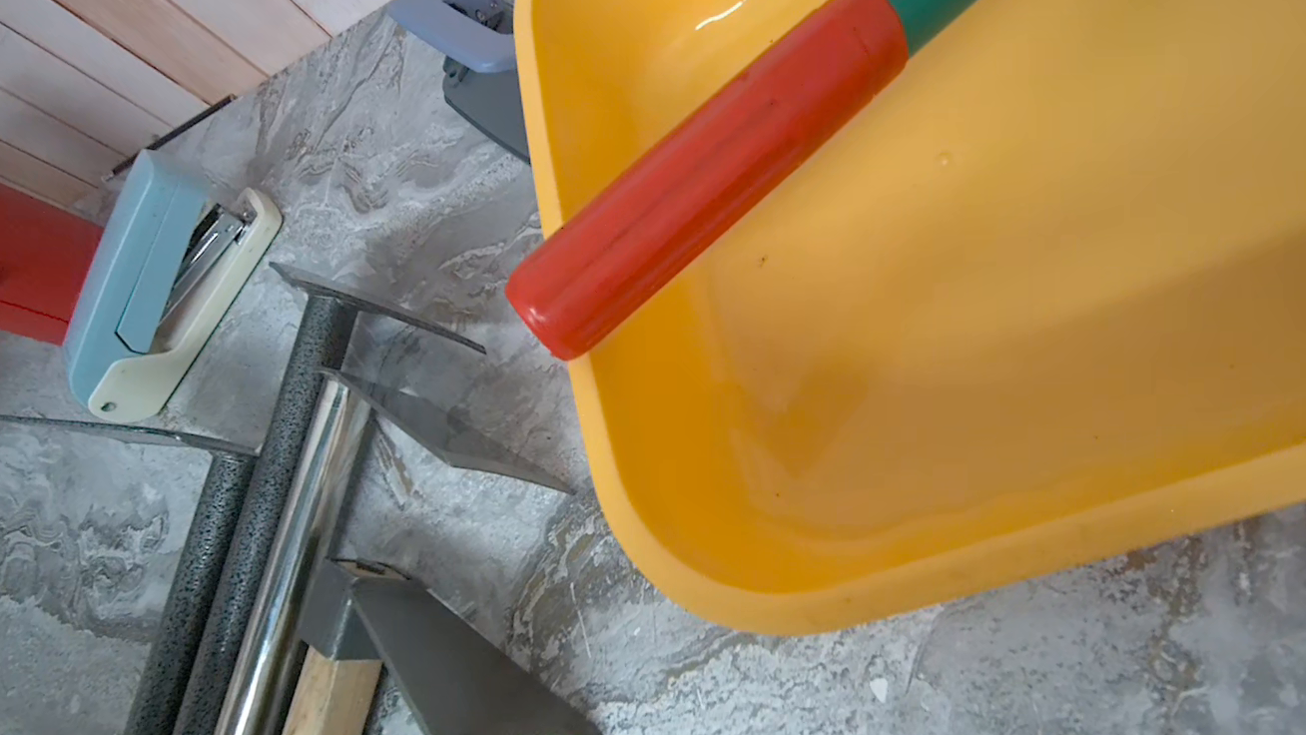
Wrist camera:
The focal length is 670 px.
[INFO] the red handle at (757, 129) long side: 11 centimetres
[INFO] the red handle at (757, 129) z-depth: 16 centimetres
